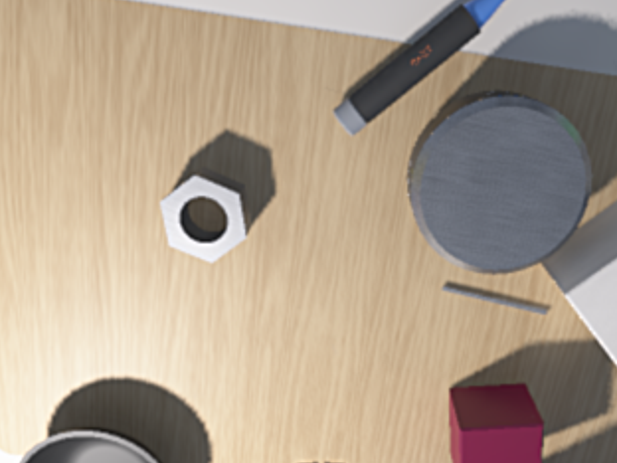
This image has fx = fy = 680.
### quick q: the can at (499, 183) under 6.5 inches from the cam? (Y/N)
N

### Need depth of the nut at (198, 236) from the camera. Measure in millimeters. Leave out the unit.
351

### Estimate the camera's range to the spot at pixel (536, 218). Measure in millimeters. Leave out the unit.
312

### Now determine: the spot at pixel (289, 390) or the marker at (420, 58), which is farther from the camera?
spot at pixel (289, 390)

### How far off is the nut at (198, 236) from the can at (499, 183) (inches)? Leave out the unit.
6.0

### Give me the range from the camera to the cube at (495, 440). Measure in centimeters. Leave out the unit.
33.7

